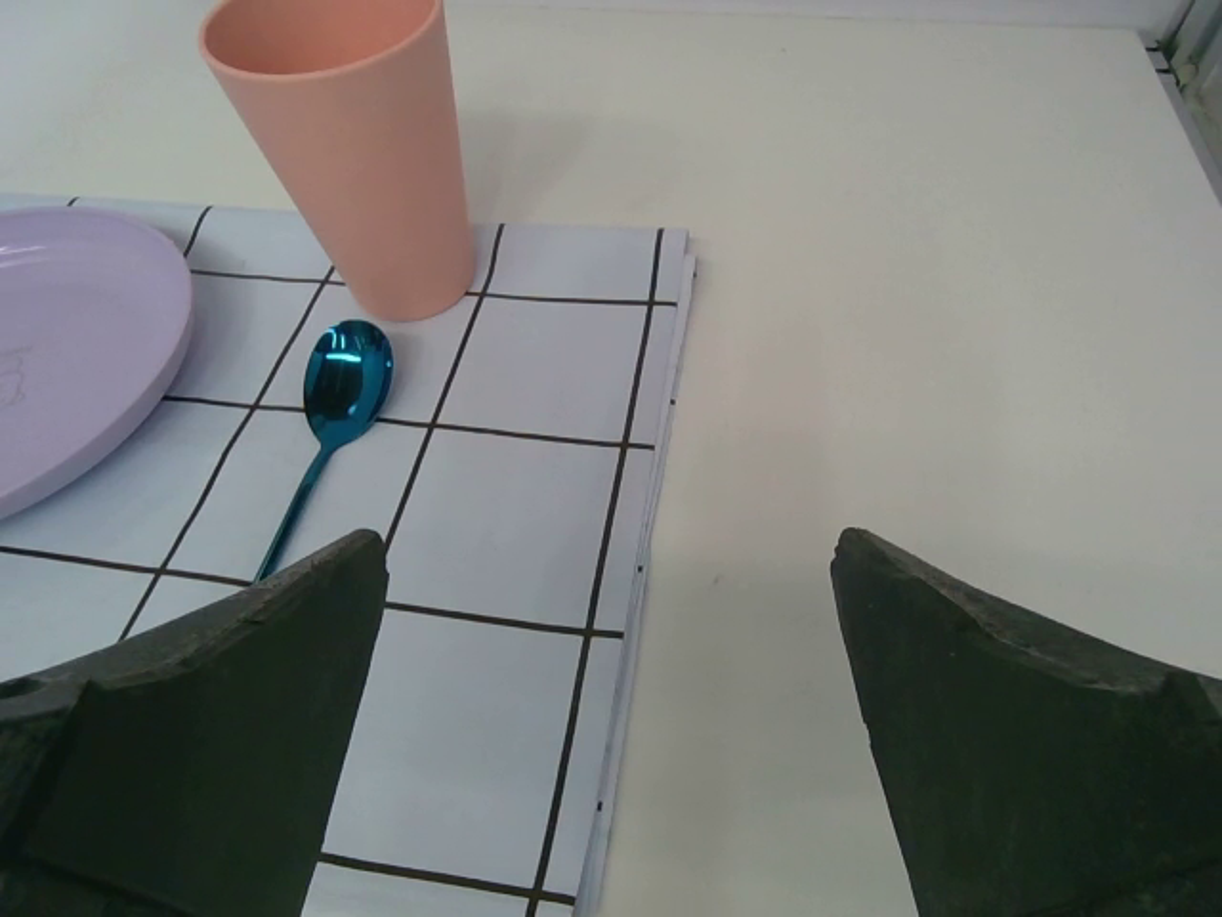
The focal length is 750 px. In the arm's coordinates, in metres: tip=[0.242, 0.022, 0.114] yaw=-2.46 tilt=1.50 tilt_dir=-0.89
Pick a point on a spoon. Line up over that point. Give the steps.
Spoon: pixel (350, 371)
Going straight down, the gripper lands at: (633, 713)
Offset right in the image ≈ -0.111 m
Offset up in the image ≈ 0.134 m
Image right, in the arm's axes = (cos(yaw), sin(yaw)) = (cos(-2.46), sin(-2.46)) = (-0.777, -0.630)
Image up, in the arm's axes = (-sin(yaw), cos(yaw)) = (0.630, -0.777)
Move = offset right × image right + offset up × image up = -0.111 × (-0.777, -0.630) + 0.134 × (0.630, -0.777) = (0.171, -0.034) m
New position = tip + move = (0.242, 0.022) + (0.171, -0.034) = (0.413, -0.012) m
Length of the move = √(0.171² + (-0.034)²) = 0.174 m
Lined up before the move (within 0.02 m)? 0.174 ≥ 0.02, so no
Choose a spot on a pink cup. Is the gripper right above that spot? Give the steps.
Pink cup: pixel (337, 85)
Going straight down, the gripper lands at: (633, 713)
Offset right in the image ≈ -0.089 m
Offset up in the image ≈ 0.174 m
Image right, in the arm's axes = (cos(yaw), sin(yaw)) = (cos(-2.46), sin(-2.46)) = (-0.777, -0.630)
Image up, in the arm's axes = (-sin(yaw), cos(yaw)) = (0.630, -0.777)
Move = offset right × image right + offset up × image up = -0.089 × (-0.777, -0.630) + 0.174 × (0.630, -0.777) = (0.179, -0.079) m
New position = tip + move = (0.242, 0.022) + (0.179, -0.079) = (0.421, -0.057) m
Length of the move = √(0.179² + (-0.079)²) = 0.196 m
Lined up (within 0.02 m)? 0.196 ≥ 0.02, so no
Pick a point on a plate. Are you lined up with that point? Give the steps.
Plate: pixel (96, 287)
Going straight down, the gripper lands at: (633, 713)
Offset right in the image ≈ -0.264 m
Offset up in the image ≈ 0.214 m
Image right, in the arm's axes = (cos(yaw), sin(yaw)) = (cos(-2.46), sin(-2.46)) = (-0.777, -0.630)
Image up, in the arm's axes = (-sin(yaw), cos(yaw)) = (0.630, -0.777)
Move = offset right × image right + offset up × image up = -0.264 × (-0.777, -0.630) + 0.214 × (0.630, -0.777) = (0.340, 0.000) m
New position = tip + move = (0.242, 0.022) + (0.340, 0.000) = (0.582, 0.022) m
Length of the move = √(0.340² + 0.000²) = 0.340 m
Lined up (within 0.02 m)? 0.340 ≥ 0.02, so no
